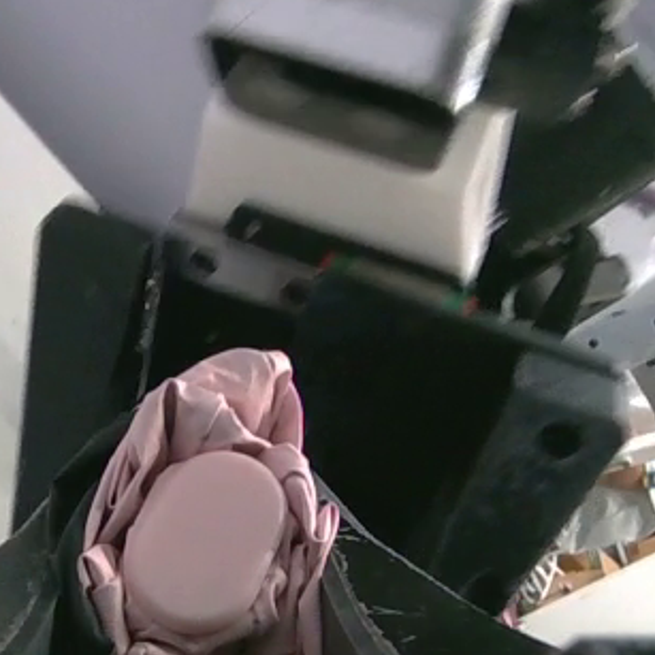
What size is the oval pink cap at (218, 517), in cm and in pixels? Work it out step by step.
Physical size ≈ 2.5 cm
Edges: (161, 628), (250, 457)
Size in the image = √((250 − 161)² + (628 − 457)²) = 193 px
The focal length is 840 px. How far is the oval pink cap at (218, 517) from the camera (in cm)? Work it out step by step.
Distance from the camera = focal length × physical size / size in the image = 840 × 2.5 / 193 = 10.9 cm
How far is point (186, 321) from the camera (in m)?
0.172
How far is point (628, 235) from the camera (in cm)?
31.8
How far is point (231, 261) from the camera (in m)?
0.164
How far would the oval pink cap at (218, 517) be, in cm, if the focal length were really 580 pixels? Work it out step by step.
Distance from the camera = focal length × physical size / size in the image = 580 × 2.5 / 193 = 7.5 cm
